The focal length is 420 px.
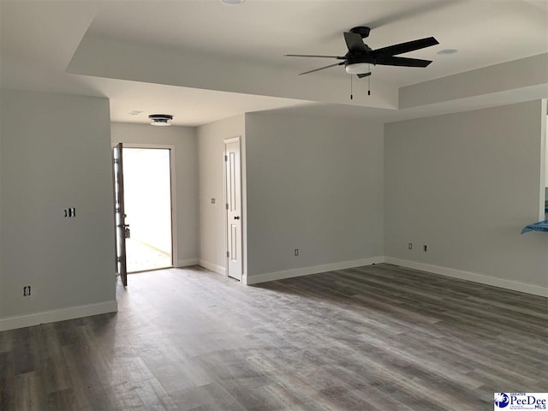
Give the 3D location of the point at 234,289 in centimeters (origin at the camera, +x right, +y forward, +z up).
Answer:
(-55, 586, -117)

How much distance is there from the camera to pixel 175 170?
7355 mm

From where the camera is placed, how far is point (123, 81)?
4.07 meters

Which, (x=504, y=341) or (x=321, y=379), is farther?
(x=504, y=341)

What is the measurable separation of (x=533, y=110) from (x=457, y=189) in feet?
4.90

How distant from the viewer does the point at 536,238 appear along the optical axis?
5469 mm

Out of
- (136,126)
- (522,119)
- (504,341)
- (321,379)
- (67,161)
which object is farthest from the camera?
(136,126)

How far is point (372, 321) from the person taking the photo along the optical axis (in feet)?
14.9

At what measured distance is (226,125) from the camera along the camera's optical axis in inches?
257

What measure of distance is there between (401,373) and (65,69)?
12.3 feet

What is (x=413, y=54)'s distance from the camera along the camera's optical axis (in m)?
4.45

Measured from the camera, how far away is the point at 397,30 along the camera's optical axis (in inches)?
146

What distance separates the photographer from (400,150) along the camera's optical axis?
7273 mm

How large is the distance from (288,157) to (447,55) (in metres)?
2.70

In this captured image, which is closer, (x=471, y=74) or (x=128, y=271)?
(x=471, y=74)

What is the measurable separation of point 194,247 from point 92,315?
9.57 ft

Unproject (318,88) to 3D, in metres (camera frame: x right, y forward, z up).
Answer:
(0.55, 5.31, 1.47)

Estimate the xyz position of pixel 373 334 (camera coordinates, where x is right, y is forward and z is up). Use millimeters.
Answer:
(983, 4168, -1269)

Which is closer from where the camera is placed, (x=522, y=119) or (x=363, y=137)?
(x=522, y=119)

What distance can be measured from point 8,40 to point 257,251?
414 cm

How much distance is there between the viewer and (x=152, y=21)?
341cm

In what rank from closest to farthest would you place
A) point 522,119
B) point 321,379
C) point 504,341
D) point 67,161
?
1. point 321,379
2. point 504,341
3. point 67,161
4. point 522,119

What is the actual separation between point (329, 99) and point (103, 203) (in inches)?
120
